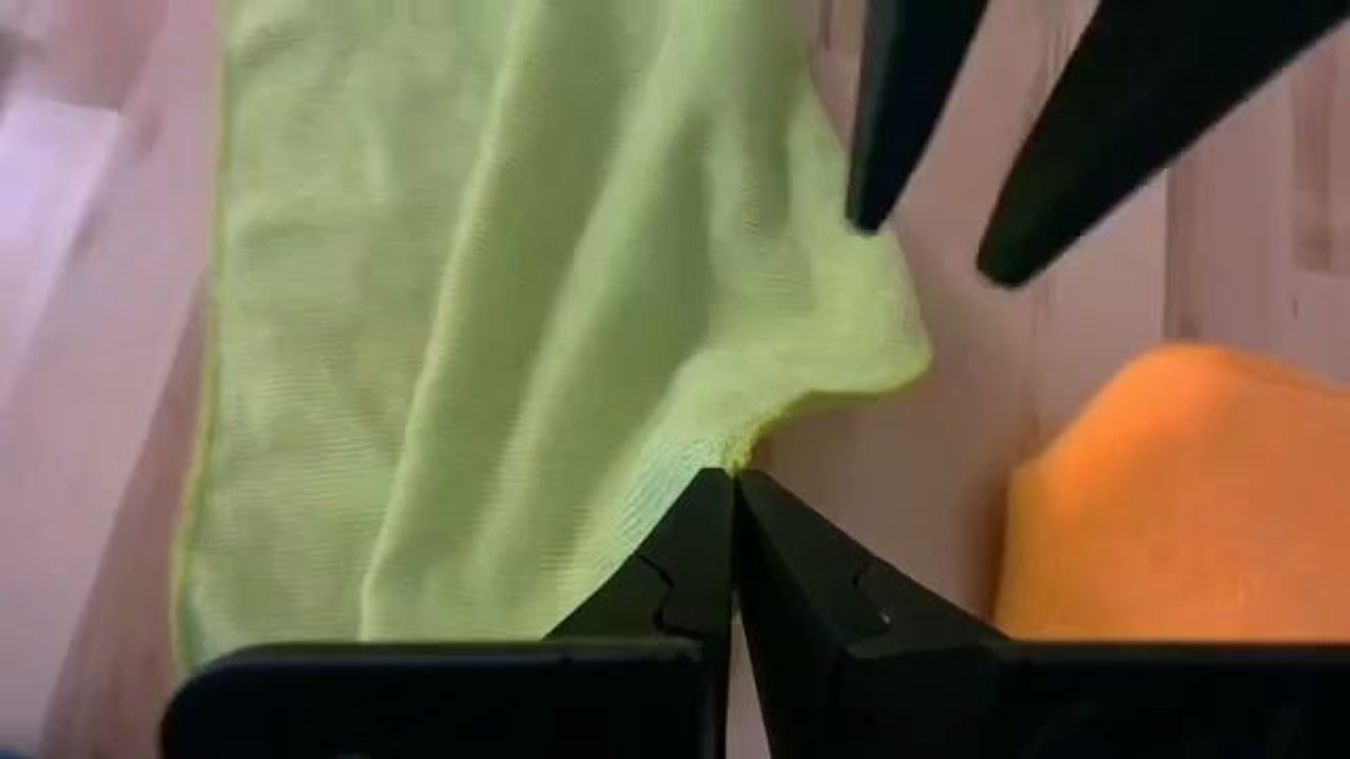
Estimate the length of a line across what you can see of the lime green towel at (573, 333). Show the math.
True size: about 21.5 cm
Endpoints: (214, 333), (920, 333)
Apparent size = 920 - 214 = 706 px
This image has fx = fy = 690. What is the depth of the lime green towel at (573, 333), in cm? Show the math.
Depth = focal length * true size / apparent size = 690 * 21.5 / 706 = 21.0 cm
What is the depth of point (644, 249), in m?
0.213
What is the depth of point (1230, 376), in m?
0.175
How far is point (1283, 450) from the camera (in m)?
0.172
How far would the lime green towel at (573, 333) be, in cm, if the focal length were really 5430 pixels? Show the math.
Depth = focal length * true size / apparent size = 5430 * 21.5 / 706 = 165.4 cm
